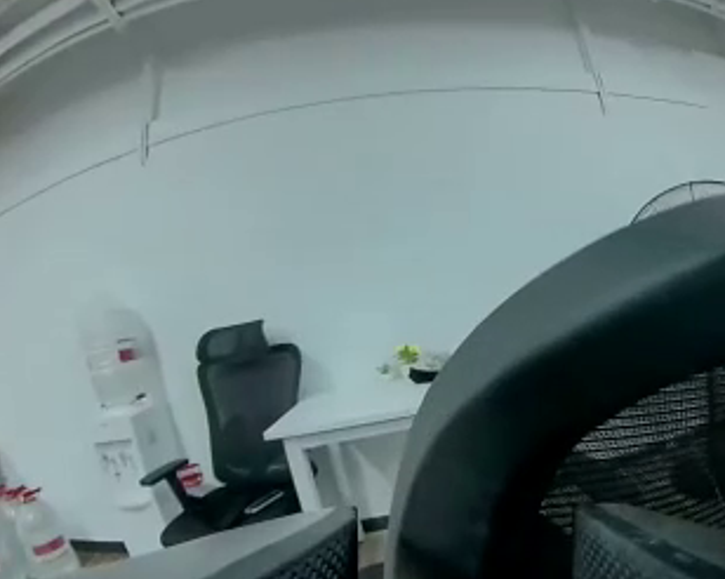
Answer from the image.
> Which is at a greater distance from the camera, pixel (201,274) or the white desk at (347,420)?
That would be pixel (201,274).
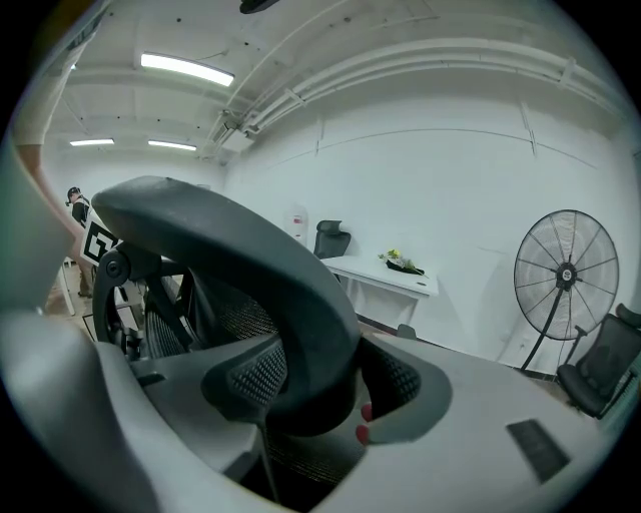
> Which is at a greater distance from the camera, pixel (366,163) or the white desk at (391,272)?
That would be pixel (366,163).
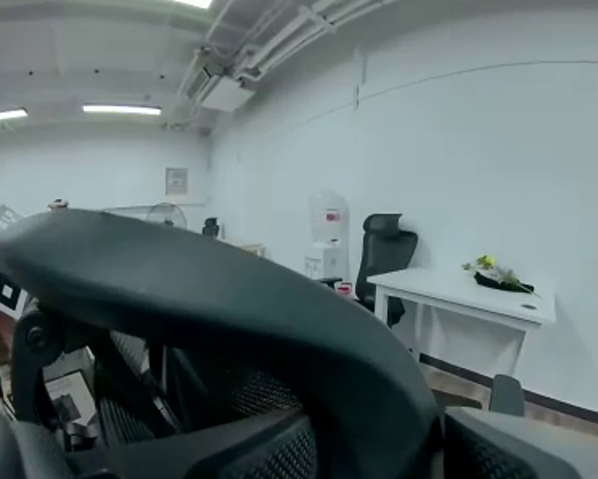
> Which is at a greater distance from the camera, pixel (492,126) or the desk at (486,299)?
That would be pixel (492,126).
